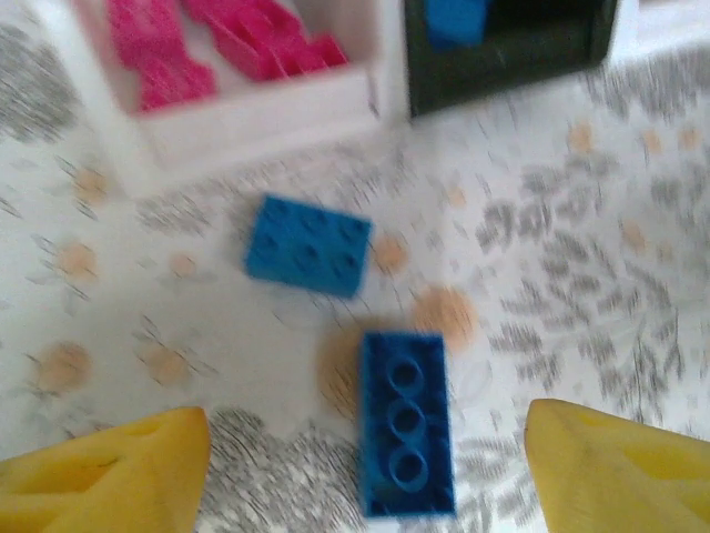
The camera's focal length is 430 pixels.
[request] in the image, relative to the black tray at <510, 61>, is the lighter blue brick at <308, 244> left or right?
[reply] left
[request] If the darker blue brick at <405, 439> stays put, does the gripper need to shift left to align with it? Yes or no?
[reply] no
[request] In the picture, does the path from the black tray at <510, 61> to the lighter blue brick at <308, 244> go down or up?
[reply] down
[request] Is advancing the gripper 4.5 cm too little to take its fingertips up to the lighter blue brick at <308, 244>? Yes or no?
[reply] yes
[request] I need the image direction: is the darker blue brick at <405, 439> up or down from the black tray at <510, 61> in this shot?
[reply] down
